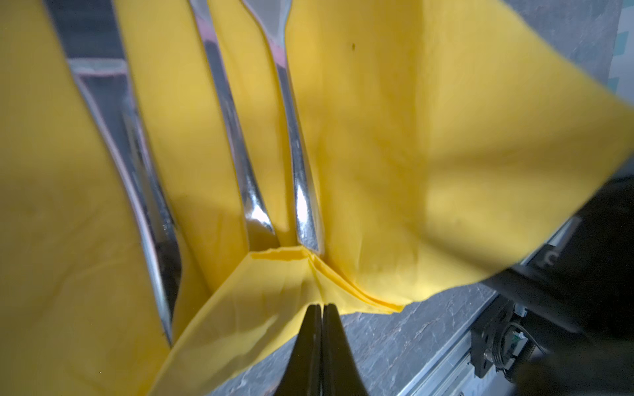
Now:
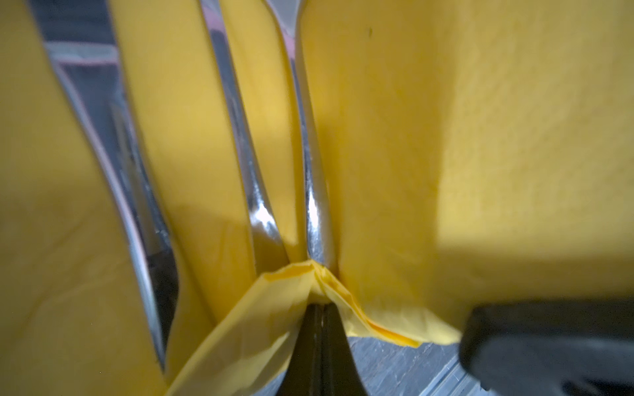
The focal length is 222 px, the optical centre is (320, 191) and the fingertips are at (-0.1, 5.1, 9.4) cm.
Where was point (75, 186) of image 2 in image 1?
[94, 181]
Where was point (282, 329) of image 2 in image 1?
[274, 309]
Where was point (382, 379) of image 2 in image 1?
[373, 362]
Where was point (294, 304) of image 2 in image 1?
[285, 287]
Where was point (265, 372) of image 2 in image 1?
[259, 344]
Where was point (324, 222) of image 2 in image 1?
[313, 211]
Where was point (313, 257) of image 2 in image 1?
[303, 243]
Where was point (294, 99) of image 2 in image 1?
[280, 97]
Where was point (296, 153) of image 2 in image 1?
[283, 143]
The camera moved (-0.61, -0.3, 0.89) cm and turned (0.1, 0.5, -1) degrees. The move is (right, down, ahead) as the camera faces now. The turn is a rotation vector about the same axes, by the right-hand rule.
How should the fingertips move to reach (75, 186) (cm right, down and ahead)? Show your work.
Match in image 1: (94, 181)
Lens distortion: small
Corrected for the turn = (94, 181) rotated by (-0.1, -0.5, 1) degrees = (90, 177)
Parallax in x = 90 - 75 = 15 px
Pixels from centre = 90 - 320 = -230 px
Depth = (focal length * move right - pixels from centre * move ahead) / parallax = (222 * (-0.61) - (-230) * 0.89) / 15 = (-135.42 - (-204.7)) / 15 = 69.28 / 15 = 4.6 cm
Right of the camera = (x - centre x) * depth / focal length = (75 - 320) * 4.6 / 222 = -5.1 cm
Down from the camera = (y - centre y) * depth / focal length = (186 - 191) * 4.6 / 222 = -0.1 cm
Offset = (right, down, depth) - fingertips = (-5.1, -0.1, 4.6) - (-0.1, 5.1, 9.4) = (-5.0, -5.2, -4.8) cm
If I closed now, would that point be between the fingertips? no
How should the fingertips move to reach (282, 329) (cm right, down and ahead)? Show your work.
Match in image 1: (274, 309)
Lens distortion: small
Corrected for the turn = (274, 309) rotated by (-0.1, -0.5, 1) degrees = (270, 309)
Parallax in y = 309 - 329 = -20 px
Pixels from centre = 309 - 191 = 118 px
Depth = (focal length * move down - pixels from centre * move ahead) / parallax = (222 * (-0.3) - 118 * 0.89) / (-20) = (-66.6 - 105.02) / (-20) = -171.62 / (-20) = 8.6 cm
Right of the camera ≈ -1.5 cm
Down from the camera ≈ 5.0 cm
Offset = (right, down, depth) - fingertips = (-1.5, 5.0, 8.6) - (-0.1, 5.1, 9.4) = (-1.4, -0.1, -0.8) cm
If I closed now, would that point be between the fingertips? yes
